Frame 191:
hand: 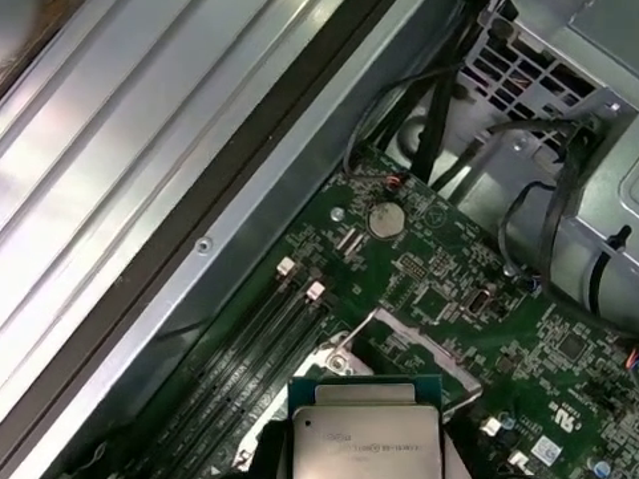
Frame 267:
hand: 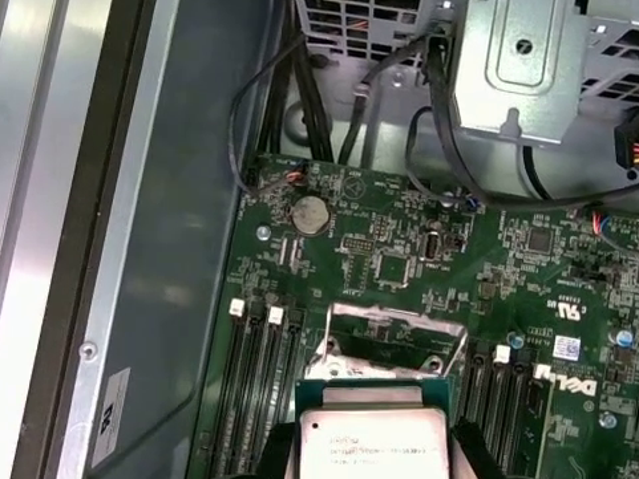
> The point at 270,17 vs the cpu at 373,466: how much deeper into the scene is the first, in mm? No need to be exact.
134
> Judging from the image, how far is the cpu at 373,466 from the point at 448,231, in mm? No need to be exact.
156
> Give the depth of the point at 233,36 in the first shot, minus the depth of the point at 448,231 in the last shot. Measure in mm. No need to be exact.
55
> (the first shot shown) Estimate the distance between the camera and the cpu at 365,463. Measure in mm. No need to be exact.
151
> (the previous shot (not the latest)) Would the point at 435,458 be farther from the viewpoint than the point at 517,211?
No.
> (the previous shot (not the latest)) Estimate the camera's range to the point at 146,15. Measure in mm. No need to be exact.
338
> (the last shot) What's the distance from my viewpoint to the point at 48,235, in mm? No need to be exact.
326
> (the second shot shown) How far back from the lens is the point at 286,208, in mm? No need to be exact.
282
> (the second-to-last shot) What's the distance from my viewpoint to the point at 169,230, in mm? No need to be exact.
150
